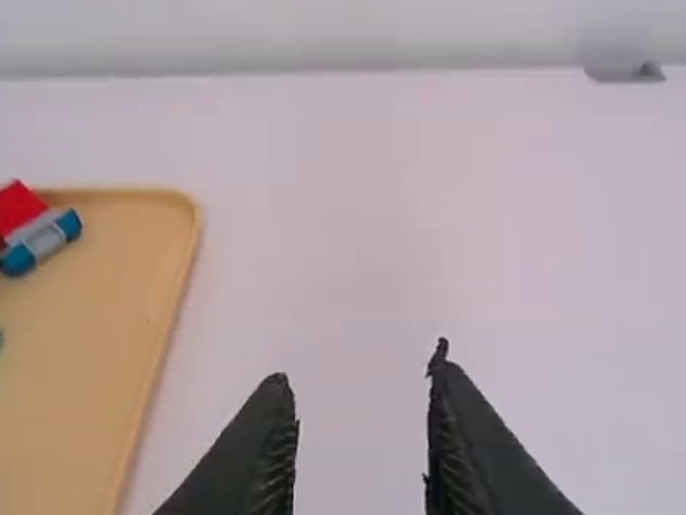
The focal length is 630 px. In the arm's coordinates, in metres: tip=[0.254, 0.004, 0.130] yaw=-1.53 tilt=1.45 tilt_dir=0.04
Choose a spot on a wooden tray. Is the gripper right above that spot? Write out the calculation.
Wooden tray: pixel (15, 464)
Where the gripper would land: below the image
Offset right in the image: about -0.146 m
Offset up in the image: about 0.092 m
Image right, in the arm's axes = (cos(yaw), sin(yaw)) = (cos(-1.53), sin(-1.53)) = (0.041, -0.999)
Image up, in the arm's axes = (-sin(yaw), cos(yaw)) = (0.999, 0.041)
Move = offset right * image right + offset up * image up = -0.146 * (0.041, -0.999) + 0.092 * (0.999, 0.041) = (0.086, 0.150) m
New position = tip + move = (0.254, 0.004) + (0.086, 0.150) = (0.340, 0.154) m
Length of the move = sqrt(0.086^2 + 0.150^2) = 0.173 m
Lined up (within 0.02 m)? 0.173 >= 0.02, so no
